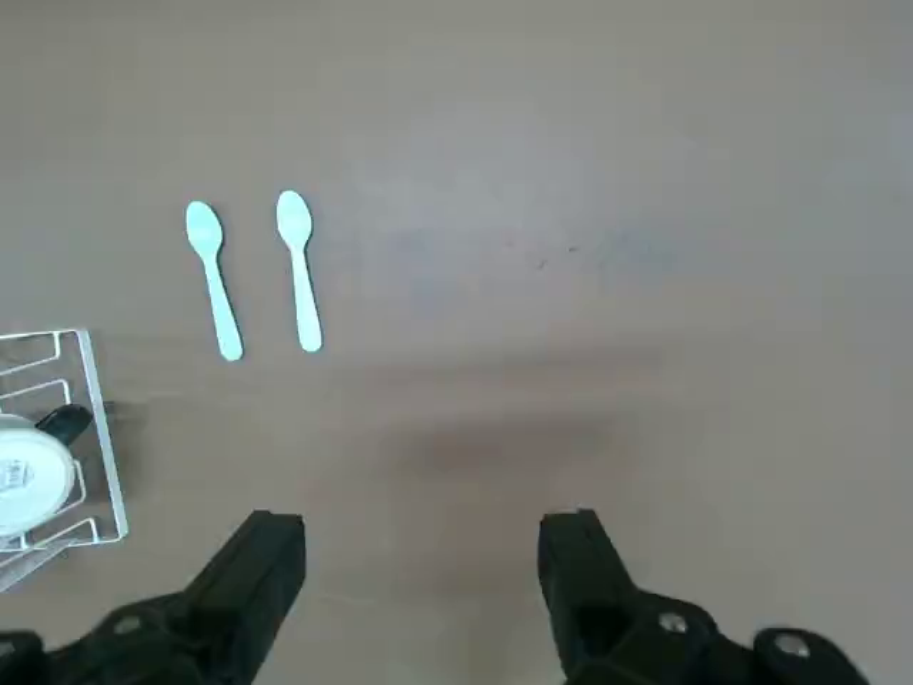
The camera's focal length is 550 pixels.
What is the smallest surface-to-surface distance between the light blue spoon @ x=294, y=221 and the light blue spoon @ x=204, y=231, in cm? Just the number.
6
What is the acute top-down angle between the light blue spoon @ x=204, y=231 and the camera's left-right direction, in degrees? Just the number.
84
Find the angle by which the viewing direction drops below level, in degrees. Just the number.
82
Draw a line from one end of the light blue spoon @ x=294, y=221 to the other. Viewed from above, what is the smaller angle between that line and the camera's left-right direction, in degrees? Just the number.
87
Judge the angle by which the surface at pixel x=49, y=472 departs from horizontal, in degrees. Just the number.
30
